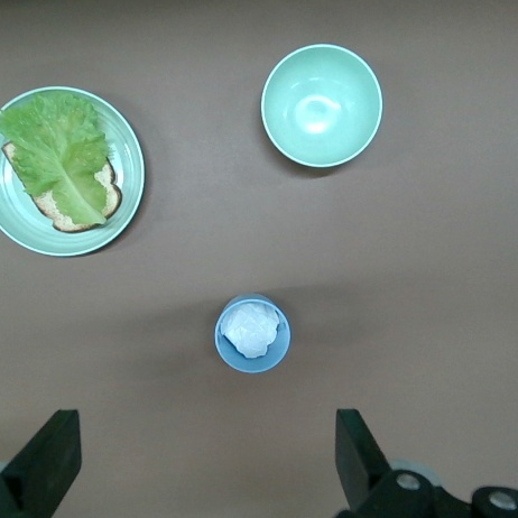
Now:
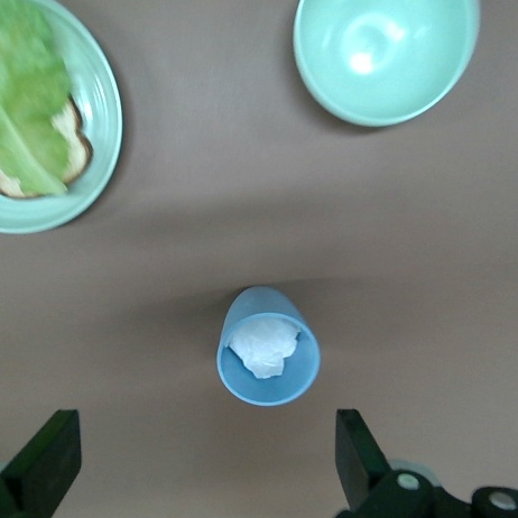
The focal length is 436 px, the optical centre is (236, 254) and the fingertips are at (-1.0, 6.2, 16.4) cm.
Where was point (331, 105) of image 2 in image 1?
[290, 155]
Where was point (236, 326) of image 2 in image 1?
[229, 319]
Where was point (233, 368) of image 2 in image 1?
[229, 352]
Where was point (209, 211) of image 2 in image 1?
[208, 237]
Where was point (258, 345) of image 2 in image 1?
[247, 335]
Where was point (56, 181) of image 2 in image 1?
[98, 214]
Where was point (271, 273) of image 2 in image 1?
[258, 283]
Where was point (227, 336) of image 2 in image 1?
[223, 327]
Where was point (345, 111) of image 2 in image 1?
[300, 159]
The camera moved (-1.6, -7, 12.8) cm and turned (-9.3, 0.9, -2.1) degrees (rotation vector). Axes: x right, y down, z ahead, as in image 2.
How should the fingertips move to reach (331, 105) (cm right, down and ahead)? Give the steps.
Match in image 1: (290, 155)
Lens distortion: small
With the camera's turn undone = (290, 155) rotated by (9.3, -0.9, 2.1) degrees = (291, 79)
Parallax in x = 291 - 331 = -40 px
Pixels from centre = 291 - 236 = 55 px
Depth = (focal length * move right - pixels from centre * move ahead) / parallax = (436 * (-1.6) - 55 * 12.8) / (-40) = (-697.6 - 704) / (-40) = -1401.6 / (-40) = 35.0 cm
Right of the camera = (x - centre x) * depth / focal length = (331 - 236) * 35.0 / 436 = 7.6 cm
Down from the camera = (y - centre y) * depth / focal length = (105 - 254) * 35.0 / 436 = -12.0 cm
From the fingertips = (right, down, depth) - fingertips = (7.6, -12.0, 35.0) - (-1.0, 6.2, 16.4) = (8.6, -18.2, 18.6) cm
Would the fingertips close on that exact spot? no
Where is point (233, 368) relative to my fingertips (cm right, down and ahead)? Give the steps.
Match in image 1: (229, 352)
Lens distortion: small
With the camera's turn undone = (229, 352) rotated by (9.3, -0.9, 2.1) degrees = (220, 279)
Parallax in y = 279 - 368 = -89 px
Pixels from centre = 279 - 254 = 25 px
Depth = (focal length * move down - pixels from centre * move ahead) / parallax = (436 * (-7) - 25 * 12.8) / (-89) = (-3052 - 320) / (-89) = -3372 / (-89) = 37.9 cm
Right of the camera = (x - centre x) * depth / focal length = (233 - 236) * 37.9 / 436 = -0.3 cm
Down from the camera = (y - centre y) * depth / focal length = (368 - 254) * 37.9 / 436 = 9.9 cm
From the fingertips = (right, down, depth) - fingertips = (-0.3, 9.9, 37.9) - (-1.0, 6.2, 16.4) = (0.7, 3.7, 21.5) cm
Would the fingertips close on that exact spot? no
